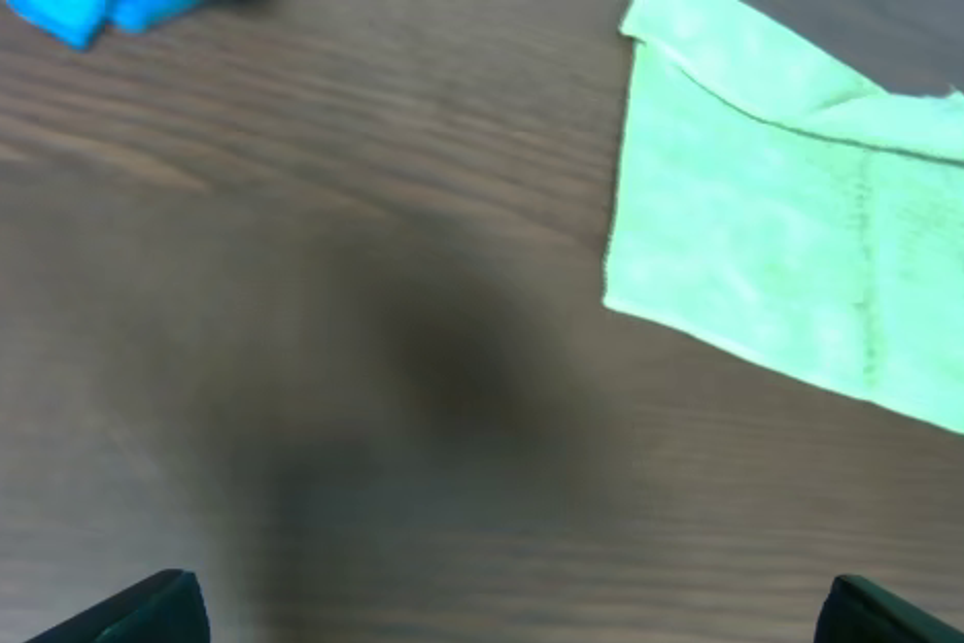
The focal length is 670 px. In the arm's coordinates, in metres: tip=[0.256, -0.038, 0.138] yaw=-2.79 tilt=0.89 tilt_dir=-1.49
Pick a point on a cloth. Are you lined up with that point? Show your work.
Cloth: at (841, 209)
Where the gripper would land, going straight down: (359, 630)
Gap right in the picture ≈ 0.249 m
Gap up in the picture ≈ 0.227 m
Picture right, in the arm's axes = (cos(yaw), sin(yaw)) = (cos(-2.79), sin(-2.79)) = (-0.939, -0.344)
Picture up, in the arm's axes = (-sin(yaw), cos(yaw)) = (0.344, -0.939)
Move = gap right * picture right + gap up * picture up = 0.249 * (-0.939, -0.344) + 0.227 * (0.344, -0.939) = (-0.156, -0.299) m
Target = tip + move = (0.256, -0.038) + (-0.156, -0.299) = (0.100, -0.337) m
Length of the move = sqrt((-0.156)^2 + (-0.299)^2) = 0.337 m
Lined up (within 0.02 m)? 0.337 >= 0.02, so no
